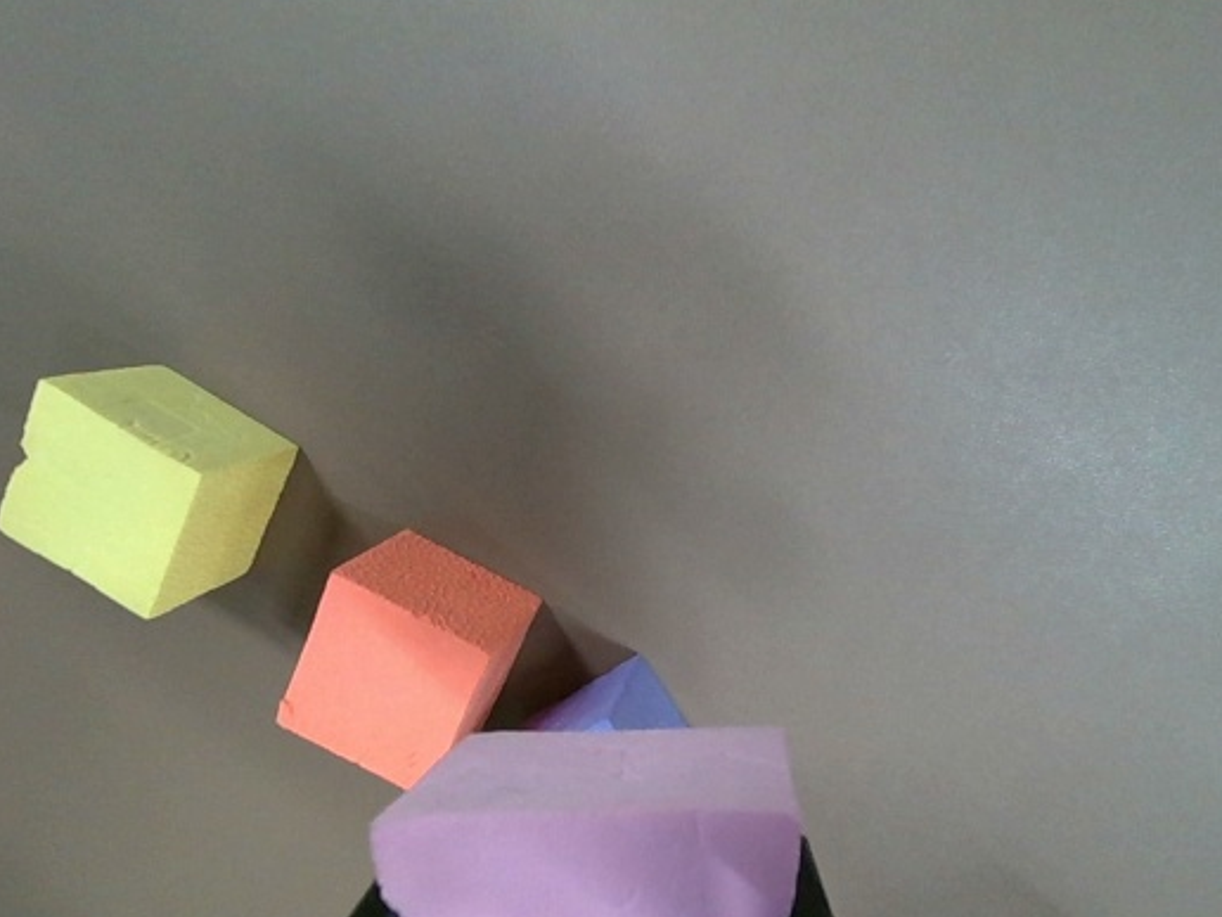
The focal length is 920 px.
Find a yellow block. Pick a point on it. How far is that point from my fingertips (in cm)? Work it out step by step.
Where the fingertips would meet: pixel (603, 875), depth ~ 16.4 cm
Yellow block: pixel (140, 486), depth ~ 29.6 cm
Forward = object depth - fingertip depth = 29.6 - 16.4 = 13.2 cm
Right of the fingertips ~ -15.9 cm
Down from the fingertips ~ -7.8 cm
Straight-line distance = sqrt(forward**2 + right**2 + down**2) = sqrt(13.2**2 + (-15.9)**2 + (-7.8)**2) = 22.1 cm
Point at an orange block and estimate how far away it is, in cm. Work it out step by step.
Position in the image: (406, 657)
Edges: (351, 760), (454, 552)
Span in pixels = sqrt((454 - 351)**2 + (760 - 552)**2) = 232 px
Real span ~ 8.1 cm
Distance = focal length * real span / span in pixels = 920 * 8.1 / 232 = 32.1 cm
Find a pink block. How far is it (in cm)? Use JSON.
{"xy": [586, 882], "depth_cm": 12.5}
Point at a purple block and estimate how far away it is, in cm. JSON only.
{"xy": [621, 695], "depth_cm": 31.5}
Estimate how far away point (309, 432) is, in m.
0.346
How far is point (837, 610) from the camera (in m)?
0.329
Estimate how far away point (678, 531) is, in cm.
33.2
